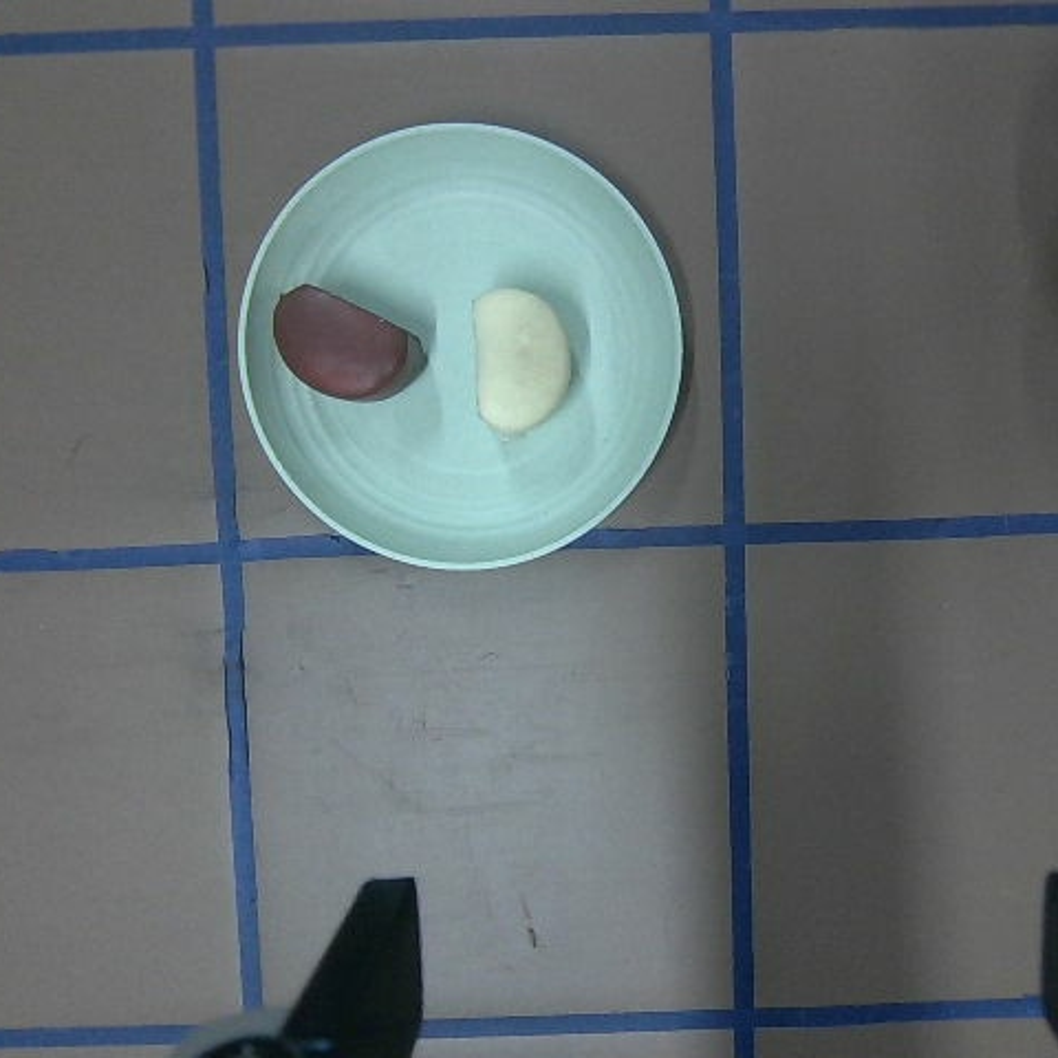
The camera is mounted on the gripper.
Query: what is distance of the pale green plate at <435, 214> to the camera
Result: 47.6 centimeters
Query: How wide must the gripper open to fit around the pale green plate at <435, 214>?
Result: 19.9 centimeters
